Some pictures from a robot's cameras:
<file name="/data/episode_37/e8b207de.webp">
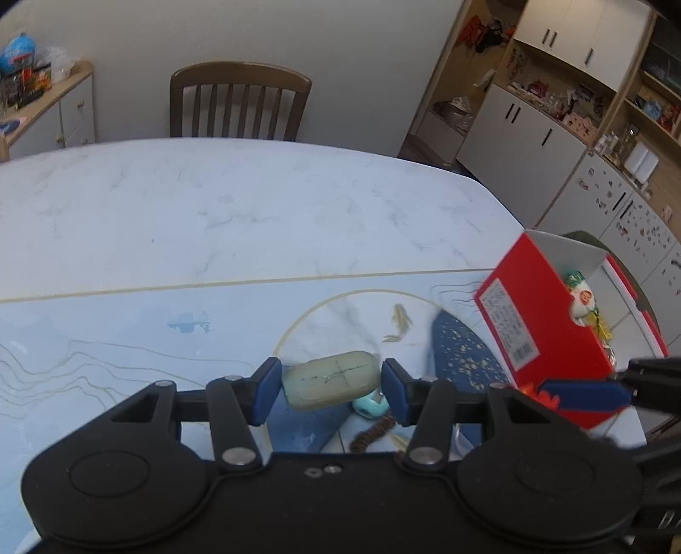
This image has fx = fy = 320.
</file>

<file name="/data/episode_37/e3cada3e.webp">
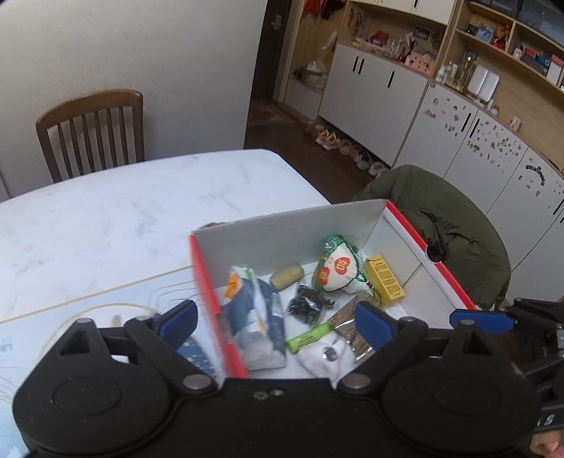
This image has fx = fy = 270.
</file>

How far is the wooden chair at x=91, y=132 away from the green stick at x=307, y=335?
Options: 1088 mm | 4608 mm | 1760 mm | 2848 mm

1088 mm

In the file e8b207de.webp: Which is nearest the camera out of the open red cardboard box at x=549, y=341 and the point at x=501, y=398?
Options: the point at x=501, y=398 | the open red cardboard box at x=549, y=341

the point at x=501, y=398

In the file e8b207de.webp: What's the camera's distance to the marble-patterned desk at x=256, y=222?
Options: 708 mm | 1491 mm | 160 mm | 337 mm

337 mm

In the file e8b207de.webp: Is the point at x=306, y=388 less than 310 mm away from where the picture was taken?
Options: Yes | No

Yes

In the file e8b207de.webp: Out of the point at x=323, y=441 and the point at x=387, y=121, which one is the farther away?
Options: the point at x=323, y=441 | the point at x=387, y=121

the point at x=387, y=121

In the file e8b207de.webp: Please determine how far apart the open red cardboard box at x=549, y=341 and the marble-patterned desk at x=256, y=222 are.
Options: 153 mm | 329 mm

329 mm

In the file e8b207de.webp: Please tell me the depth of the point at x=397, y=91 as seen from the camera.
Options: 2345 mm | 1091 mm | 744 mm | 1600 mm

1091 mm

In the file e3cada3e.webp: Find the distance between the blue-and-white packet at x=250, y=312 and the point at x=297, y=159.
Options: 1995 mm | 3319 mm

1995 mm

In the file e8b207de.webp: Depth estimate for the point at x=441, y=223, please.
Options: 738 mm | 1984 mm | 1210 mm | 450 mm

450 mm

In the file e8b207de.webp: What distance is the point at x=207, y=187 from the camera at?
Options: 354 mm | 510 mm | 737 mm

354 mm

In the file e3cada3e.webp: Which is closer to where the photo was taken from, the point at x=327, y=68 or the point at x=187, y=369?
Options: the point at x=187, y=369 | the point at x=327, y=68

the point at x=187, y=369

